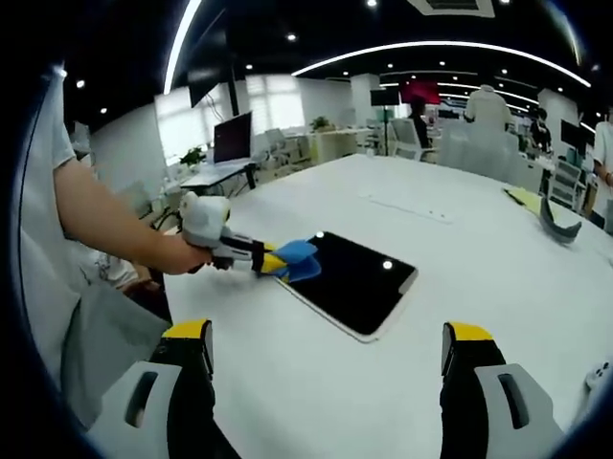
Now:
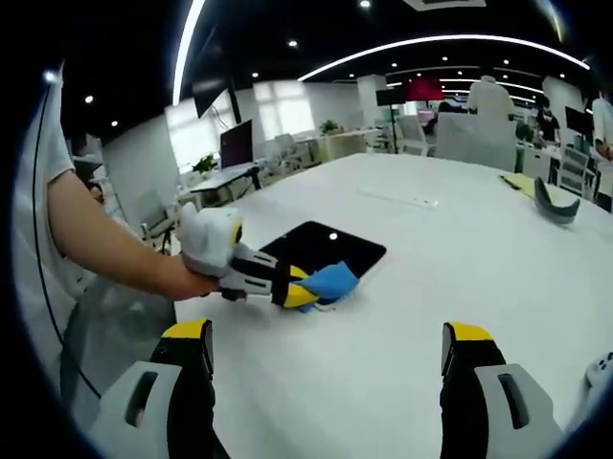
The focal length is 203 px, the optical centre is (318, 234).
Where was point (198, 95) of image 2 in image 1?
[194, 83]
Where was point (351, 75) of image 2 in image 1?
[345, 73]
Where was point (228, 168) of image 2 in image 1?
[222, 163]
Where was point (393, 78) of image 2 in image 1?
[387, 79]
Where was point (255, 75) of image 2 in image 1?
[249, 67]
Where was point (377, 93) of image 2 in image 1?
[372, 93]
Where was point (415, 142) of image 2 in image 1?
[408, 144]
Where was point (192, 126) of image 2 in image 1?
[181, 116]
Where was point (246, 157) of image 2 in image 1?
[243, 152]
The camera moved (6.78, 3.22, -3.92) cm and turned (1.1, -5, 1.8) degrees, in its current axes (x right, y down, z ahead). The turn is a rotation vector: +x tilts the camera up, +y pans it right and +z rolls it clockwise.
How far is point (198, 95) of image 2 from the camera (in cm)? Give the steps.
Match in image 1: (194, 83)
Lens distortion: too large to triangulate
Depth ≈ 85.2 cm
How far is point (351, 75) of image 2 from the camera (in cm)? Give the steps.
Match in image 1: (345, 73)
Lens distortion: too large to triangulate
Depth ≈ 460.8 cm
